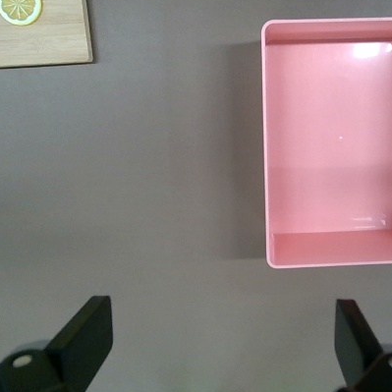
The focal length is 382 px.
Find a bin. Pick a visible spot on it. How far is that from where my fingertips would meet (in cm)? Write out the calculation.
Where the fingertips would meet: at (226, 306), depth ≈ 16.4 cm
Bin: at (352, 136), depth ≈ 58.4 cm
Forward = object depth − fingertip depth = 58.4 − 16.4 = 42.0 cm
Right of the fingertips ≈ 16.5 cm
Down from the fingertips ≈ -10.7 cm
Straight-line distance = √(forward² + right² + down²) = √(42.0² + 16.5² + (-10.7)²) = 46.4 cm
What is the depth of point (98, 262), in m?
0.616
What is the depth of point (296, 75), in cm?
56.3
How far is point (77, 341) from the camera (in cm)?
11.9
